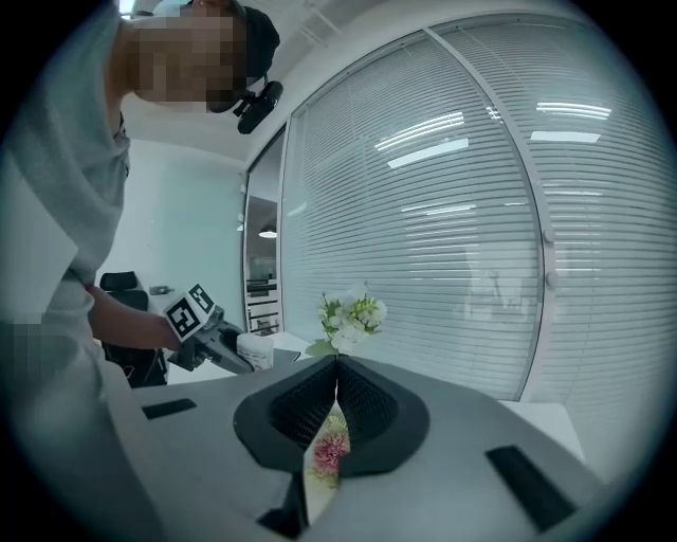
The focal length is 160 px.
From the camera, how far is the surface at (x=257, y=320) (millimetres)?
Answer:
1849mm
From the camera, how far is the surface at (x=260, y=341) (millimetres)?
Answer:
285mm
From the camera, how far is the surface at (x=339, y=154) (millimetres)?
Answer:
636mm
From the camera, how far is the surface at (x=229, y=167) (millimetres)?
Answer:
1390mm
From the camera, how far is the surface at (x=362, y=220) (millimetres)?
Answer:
566mm
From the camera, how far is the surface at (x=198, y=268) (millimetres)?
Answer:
1229mm
